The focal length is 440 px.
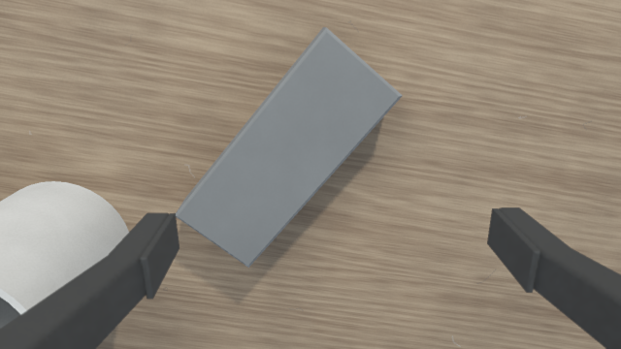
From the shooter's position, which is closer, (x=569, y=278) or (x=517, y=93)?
(x=569, y=278)

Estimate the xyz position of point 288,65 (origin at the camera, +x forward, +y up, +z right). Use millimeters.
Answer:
(229, 56, -11)

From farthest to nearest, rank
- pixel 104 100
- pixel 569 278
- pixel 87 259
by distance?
1. pixel 104 100
2. pixel 87 259
3. pixel 569 278

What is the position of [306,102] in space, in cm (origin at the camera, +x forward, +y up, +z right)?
(20.7, 3.4, -0.2)

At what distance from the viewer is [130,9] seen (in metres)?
0.22

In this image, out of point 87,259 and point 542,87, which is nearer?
point 87,259

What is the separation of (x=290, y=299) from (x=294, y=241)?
0.128 feet

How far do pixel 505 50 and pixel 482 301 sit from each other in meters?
0.15

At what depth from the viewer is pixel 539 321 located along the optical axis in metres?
0.28

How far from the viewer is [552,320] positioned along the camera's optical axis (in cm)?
28.4

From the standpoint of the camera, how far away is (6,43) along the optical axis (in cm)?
22.1

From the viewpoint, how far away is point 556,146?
0.812ft

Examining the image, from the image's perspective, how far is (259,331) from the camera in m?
0.28

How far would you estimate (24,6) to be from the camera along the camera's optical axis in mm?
216

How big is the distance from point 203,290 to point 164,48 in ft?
0.46

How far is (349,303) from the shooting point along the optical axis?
0.28 m

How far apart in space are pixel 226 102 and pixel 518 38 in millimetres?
154
